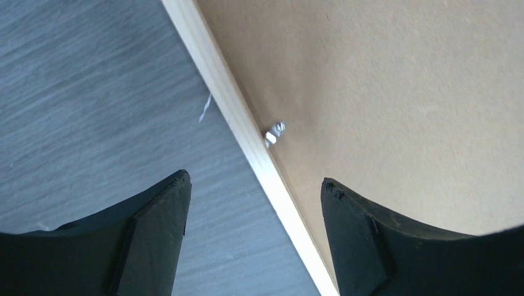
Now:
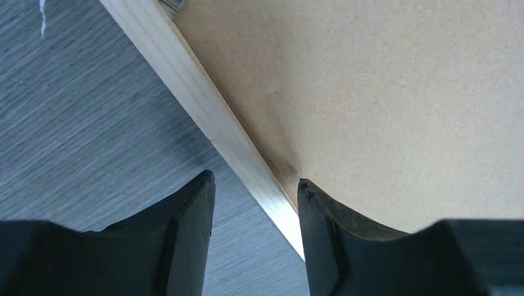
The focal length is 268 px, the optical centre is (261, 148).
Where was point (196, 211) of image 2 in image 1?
on the gripper
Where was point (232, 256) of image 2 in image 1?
[267, 278]
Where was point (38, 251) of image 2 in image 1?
on the gripper
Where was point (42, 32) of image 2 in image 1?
[200, 119]
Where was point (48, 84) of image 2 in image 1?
[191, 145]
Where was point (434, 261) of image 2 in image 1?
on the gripper
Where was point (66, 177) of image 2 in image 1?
hidden
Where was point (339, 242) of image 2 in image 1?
on the gripper
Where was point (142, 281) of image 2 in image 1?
on the gripper
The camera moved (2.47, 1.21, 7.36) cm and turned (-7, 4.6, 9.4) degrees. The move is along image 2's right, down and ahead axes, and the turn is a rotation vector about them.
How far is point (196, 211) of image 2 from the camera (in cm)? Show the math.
In image 1: it moves with the camera, so can't triangulate
Depth: about 9.9 cm
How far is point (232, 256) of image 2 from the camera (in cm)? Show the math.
In image 1: (267, 278)
Lens distortion: small
With the camera's turn undone = (267, 278) rotated by (7, -4.6, -9.4) degrees = (263, 239)
Parallax in x = 263 - 232 = 31 px
Pixels from centre = 263 - 261 = 2 px
Depth = (focal length * move right - pixels from centre * move ahead) / parallax = (268 * 2.47 - 2 * 7.36) / 31 = (661.96 - 14.72) / 31 = 647.24 / 31 = 20.9 cm
